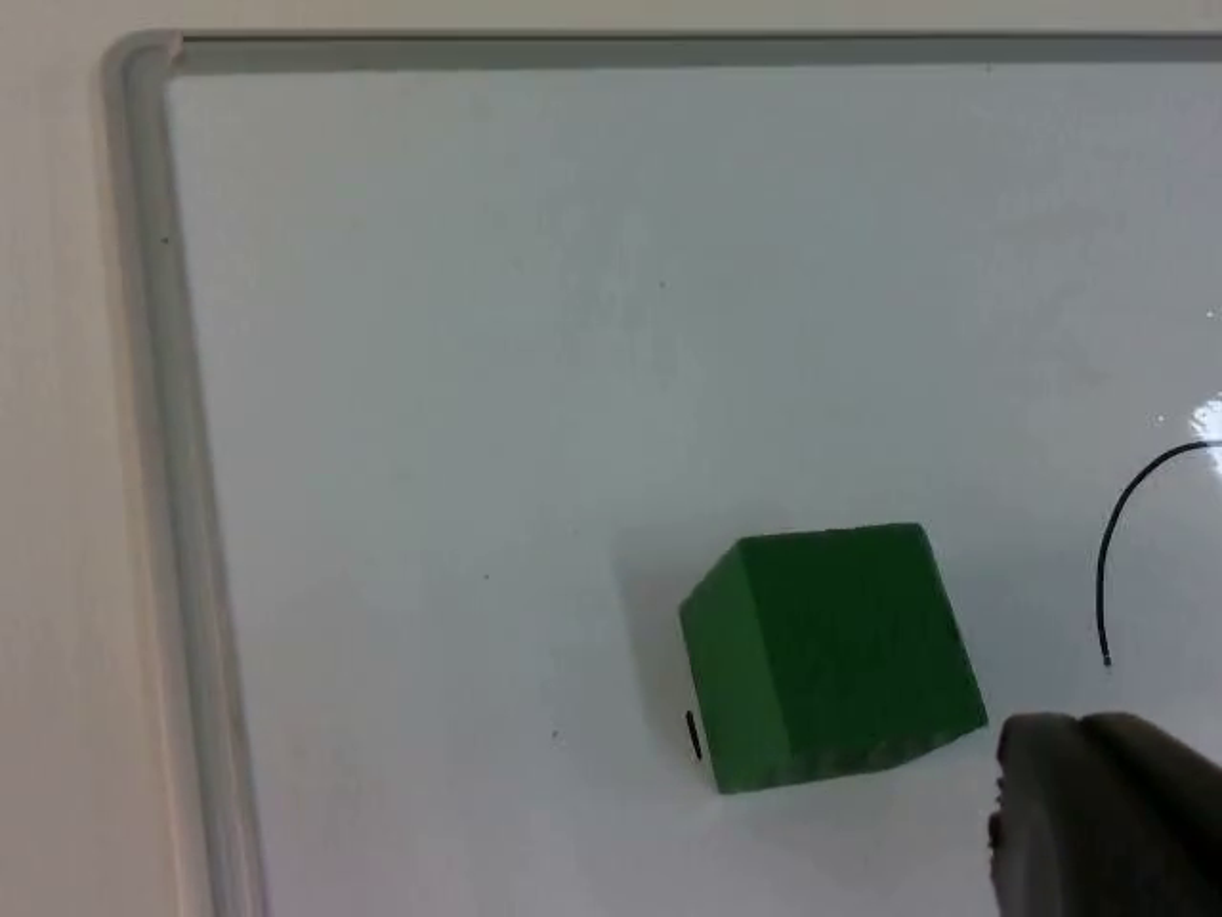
(1) Would you mind estimating how wide the green cube at [831, 652] is (centimeters)?
Solution: approx. 7.0cm
(2) Depth to the green cube at [831, 652], please. Measure in centimeters.
Solution: approx. 26.7cm
